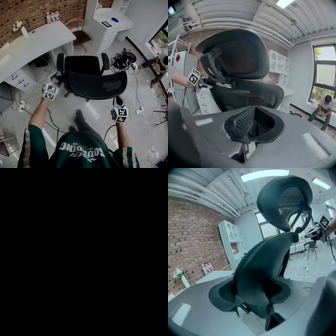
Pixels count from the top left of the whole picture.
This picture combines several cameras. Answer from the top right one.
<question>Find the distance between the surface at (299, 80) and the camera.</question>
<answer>approx. 1.40 meters</answer>
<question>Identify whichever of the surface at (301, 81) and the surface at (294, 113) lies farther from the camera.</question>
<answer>the surface at (301, 81)</answer>
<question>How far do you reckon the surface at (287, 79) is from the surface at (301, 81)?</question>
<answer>approx. 0.53 meters</answer>
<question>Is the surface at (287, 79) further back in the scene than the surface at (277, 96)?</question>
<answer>yes</answer>
